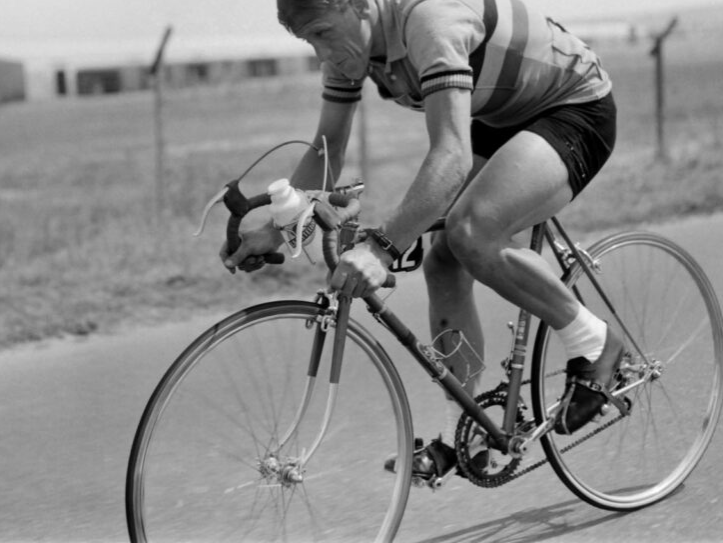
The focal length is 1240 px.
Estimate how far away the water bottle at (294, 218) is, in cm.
336.1
